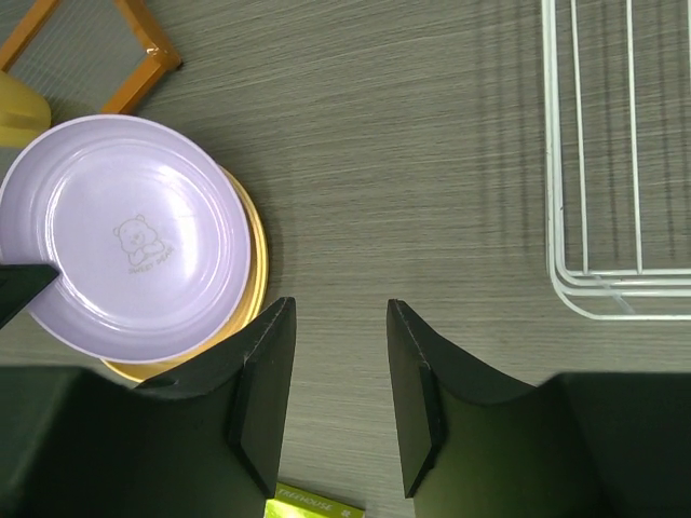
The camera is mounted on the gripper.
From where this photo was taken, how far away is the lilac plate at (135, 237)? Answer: Roughly 36.1 centimeters.
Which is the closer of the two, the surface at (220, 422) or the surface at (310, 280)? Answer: The surface at (220, 422).
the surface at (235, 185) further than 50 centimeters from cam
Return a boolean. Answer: False
